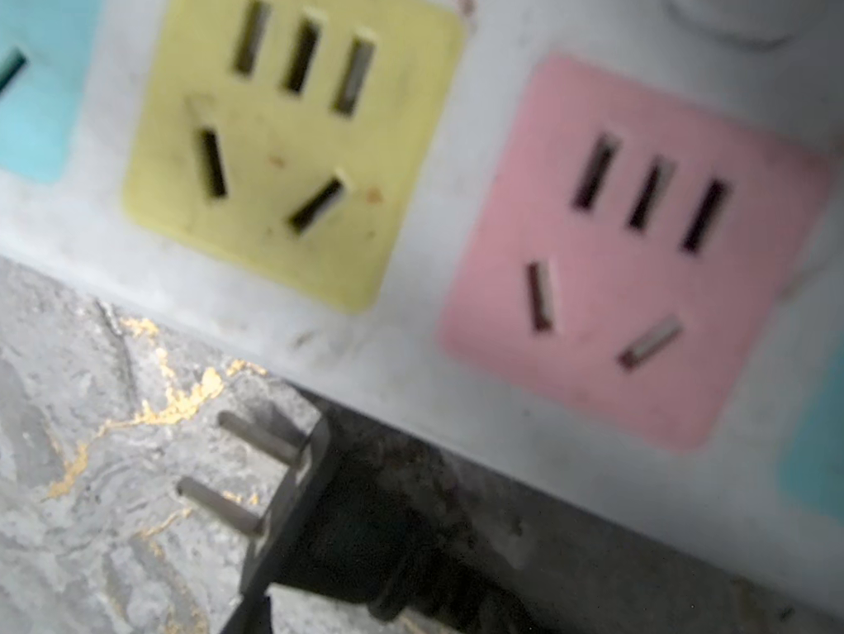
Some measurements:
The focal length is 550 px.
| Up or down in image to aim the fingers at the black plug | up |
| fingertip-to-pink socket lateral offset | right by 3 cm |
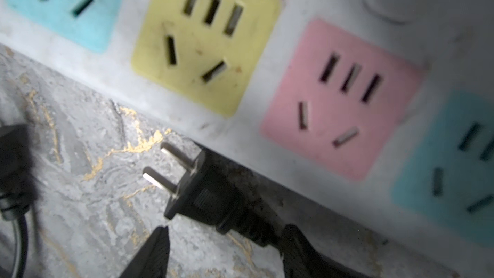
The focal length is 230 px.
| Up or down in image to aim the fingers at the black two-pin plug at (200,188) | up |
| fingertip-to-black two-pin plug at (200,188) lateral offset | left by 1 cm |
